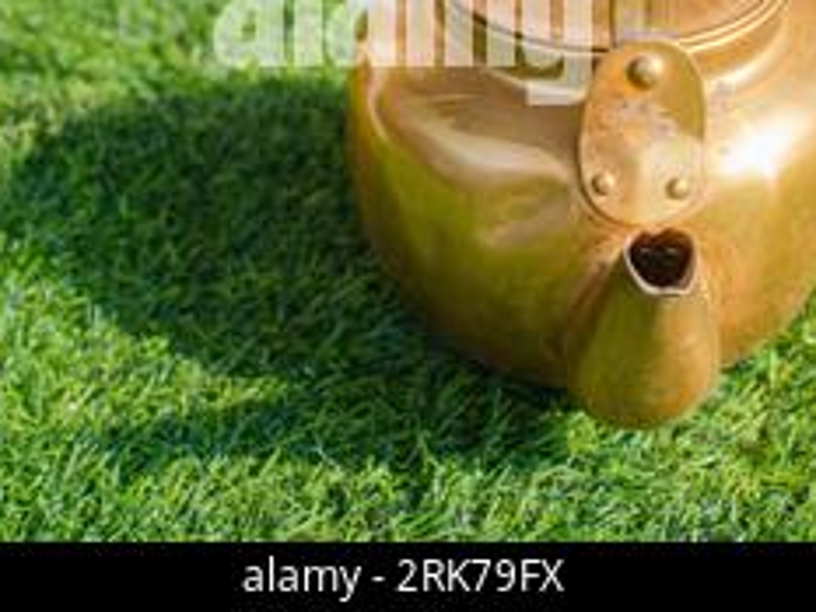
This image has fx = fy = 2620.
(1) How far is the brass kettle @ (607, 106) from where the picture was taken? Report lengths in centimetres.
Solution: 94.0
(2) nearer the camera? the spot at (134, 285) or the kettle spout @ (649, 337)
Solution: kettle spout @ (649, 337)
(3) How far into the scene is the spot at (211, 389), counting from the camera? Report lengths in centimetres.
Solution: 109.3
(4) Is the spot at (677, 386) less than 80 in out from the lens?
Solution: yes
